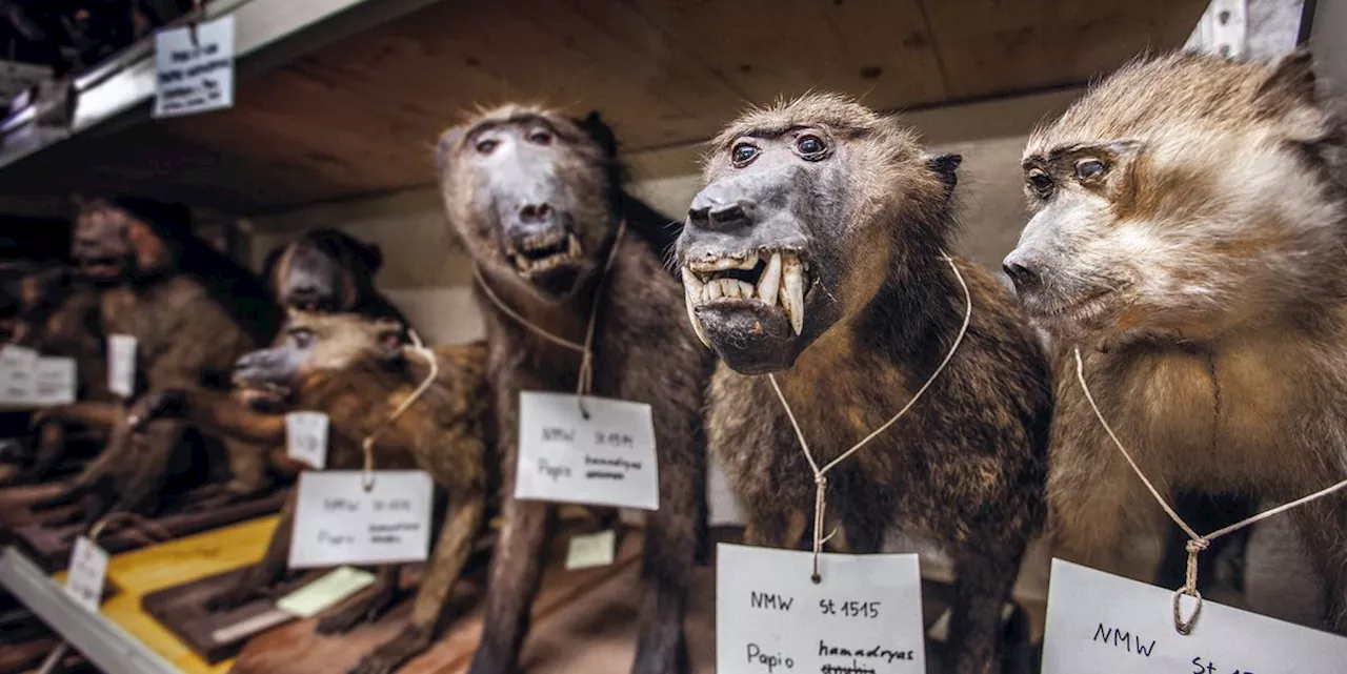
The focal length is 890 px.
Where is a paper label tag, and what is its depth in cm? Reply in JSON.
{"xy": [586, 451], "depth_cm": 64.2}
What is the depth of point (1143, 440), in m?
0.442
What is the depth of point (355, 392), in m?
0.839
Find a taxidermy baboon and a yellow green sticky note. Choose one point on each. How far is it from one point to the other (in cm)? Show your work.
Taxidermy baboon: pixel (355, 412), depth ≈ 84.0 cm
Yellow green sticky note: pixel (325, 592), depth ≈ 90.2 cm
Gap in the image plane ≈ 19.6 cm
Depth gap = 90.2 - 84.0 = 6.2 cm
Straight-line distance = √(gap in the image plane² + depth gap²) = √(19.6² + 6.2²) = 20.6 cm
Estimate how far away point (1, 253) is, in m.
1.321
